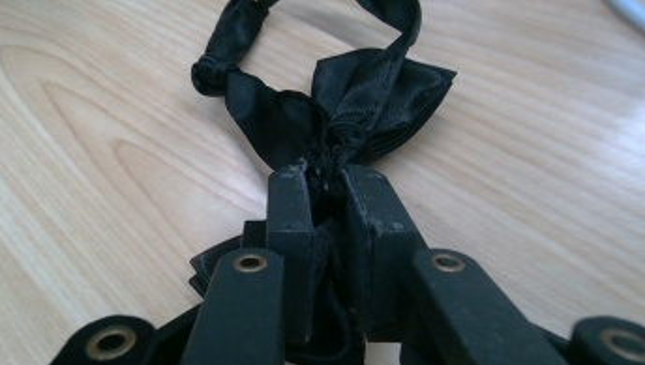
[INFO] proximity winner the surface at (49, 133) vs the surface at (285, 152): The surface at (285, 152).
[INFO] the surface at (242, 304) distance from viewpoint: 6.0 centimetres.
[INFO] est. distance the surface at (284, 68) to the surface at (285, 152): 5.7 centimetres.
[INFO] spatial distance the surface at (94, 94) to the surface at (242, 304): 12.9 centimetres.
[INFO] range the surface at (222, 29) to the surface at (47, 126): 7.4 centimetres.
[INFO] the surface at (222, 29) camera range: 14.6 centimetres.
